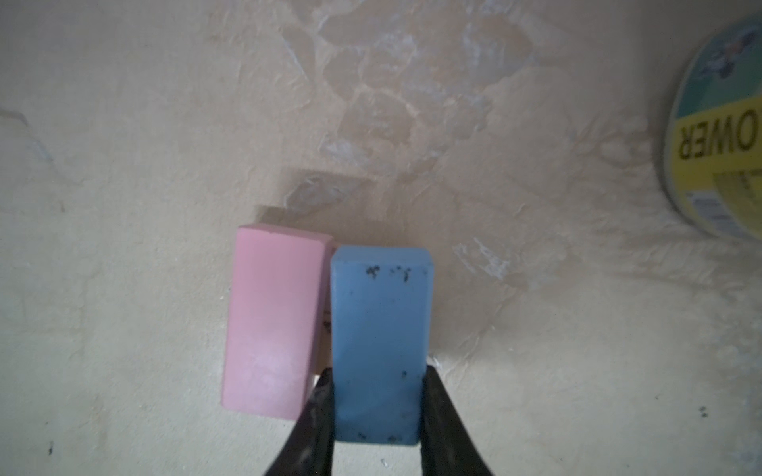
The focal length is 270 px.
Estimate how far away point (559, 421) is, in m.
0.122
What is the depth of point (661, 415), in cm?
12.1
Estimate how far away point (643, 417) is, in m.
0.121
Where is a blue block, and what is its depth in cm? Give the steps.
Position in the image: (382, 280)
Edges: (332, 343), (428, 347)
Apparent span = sqrt((428 - 332)**2 + (347 - 343)**2) = 96 px
True span ~ 2.9 cm
Depth = focal length * true span / apparent span = 270 * 2.9 / 96 = 8.2 cm
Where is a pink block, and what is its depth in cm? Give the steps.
Position in the image: (281, 260)
Edges: (228, 316), (318, 326)
Apparent span = sqrt((318 - 228)**2 + (326 - 316)**2) = 91 px
True span ~ 3.0 cm
Depth = focal length * true span / apparent span = 270 * 3.0 / 91 = 8.9 cm
